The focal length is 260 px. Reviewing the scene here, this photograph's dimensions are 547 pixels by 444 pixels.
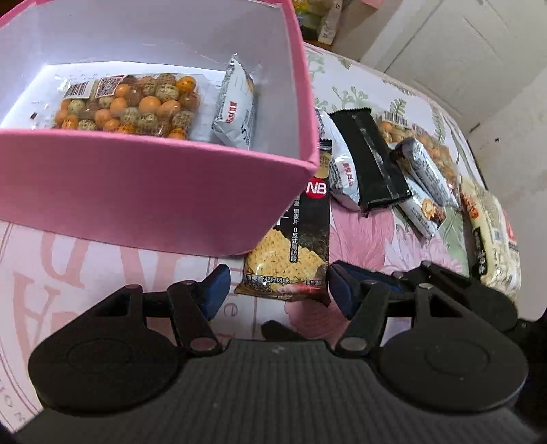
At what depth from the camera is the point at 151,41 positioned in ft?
0.651

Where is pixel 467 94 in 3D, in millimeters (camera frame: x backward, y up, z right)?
(-1073, 688, 1123)

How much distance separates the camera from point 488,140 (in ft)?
3.947

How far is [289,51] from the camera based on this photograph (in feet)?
0.428

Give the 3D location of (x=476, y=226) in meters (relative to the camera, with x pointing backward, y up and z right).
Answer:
(-0.256, -0.020, 0.258)

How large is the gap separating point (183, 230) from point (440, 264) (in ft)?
0.840

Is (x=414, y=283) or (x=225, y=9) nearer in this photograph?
(x=414, y=283)

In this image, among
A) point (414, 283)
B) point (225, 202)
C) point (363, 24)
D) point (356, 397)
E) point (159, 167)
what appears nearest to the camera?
point (356, 397)

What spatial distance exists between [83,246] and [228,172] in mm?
134

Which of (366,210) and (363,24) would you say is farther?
(363,24)

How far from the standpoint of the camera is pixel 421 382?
0.139 feet

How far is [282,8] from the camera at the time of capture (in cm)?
17.3

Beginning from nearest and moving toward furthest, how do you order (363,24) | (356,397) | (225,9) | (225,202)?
(356,397), (225,202), (225,9), (363,24)

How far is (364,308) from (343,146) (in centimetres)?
15.7

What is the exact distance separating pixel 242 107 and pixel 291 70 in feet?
0.242

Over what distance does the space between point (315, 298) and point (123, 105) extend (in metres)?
0.203

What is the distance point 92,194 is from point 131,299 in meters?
0.046

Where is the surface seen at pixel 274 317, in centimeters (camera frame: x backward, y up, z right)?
(-15.8, -6.9, -0.1)

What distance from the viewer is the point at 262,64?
216 mm

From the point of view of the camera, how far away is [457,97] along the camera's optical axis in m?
1.112

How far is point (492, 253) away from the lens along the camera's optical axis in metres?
0.224

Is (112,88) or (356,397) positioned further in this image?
(112,88)

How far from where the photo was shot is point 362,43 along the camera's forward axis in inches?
41.29
